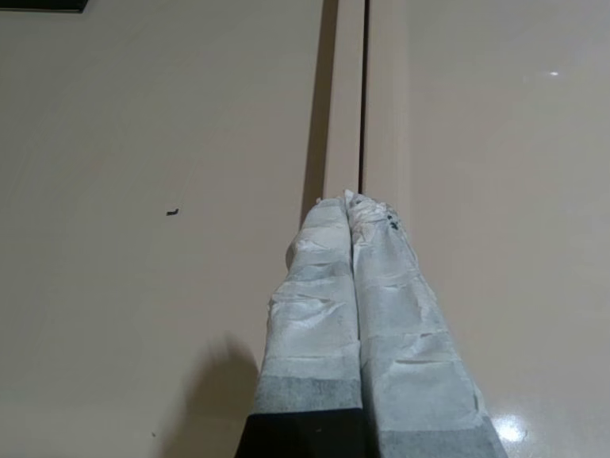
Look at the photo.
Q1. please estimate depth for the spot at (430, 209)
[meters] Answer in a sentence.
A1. The image puts the spot at (430, 209) at a depth of 0.249 m.

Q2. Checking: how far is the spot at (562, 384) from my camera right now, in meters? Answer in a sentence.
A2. Seen from the camera, the spot at (562, 384) lies at a depth of 0.207 m.

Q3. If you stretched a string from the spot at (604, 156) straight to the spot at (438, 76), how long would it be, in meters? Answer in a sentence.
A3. The distance of the spot at (604, 156) from the spot at (438, 76) is about 0.098 m.

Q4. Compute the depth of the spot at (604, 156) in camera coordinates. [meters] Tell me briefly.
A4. The depth of the spot at (604, 156) is 0.262 m.

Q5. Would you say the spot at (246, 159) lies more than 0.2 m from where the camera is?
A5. Yes.

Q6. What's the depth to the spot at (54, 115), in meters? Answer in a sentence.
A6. Along the camera's viewing axis, the spot at (54, 115) is 0.286 m out.

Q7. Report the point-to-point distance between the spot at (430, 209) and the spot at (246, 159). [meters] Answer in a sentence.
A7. The actual distance between the spot at (430, 209) and the spot at (246, 159) is close to 0.097 m.

